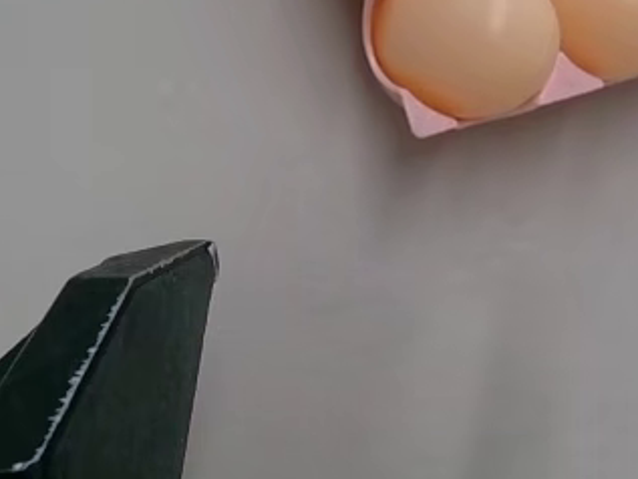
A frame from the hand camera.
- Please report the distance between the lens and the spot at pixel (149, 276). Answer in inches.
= 3.2
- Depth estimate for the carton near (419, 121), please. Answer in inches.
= 7.1
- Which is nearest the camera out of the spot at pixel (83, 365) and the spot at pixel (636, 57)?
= spot at pixel (83, 365)
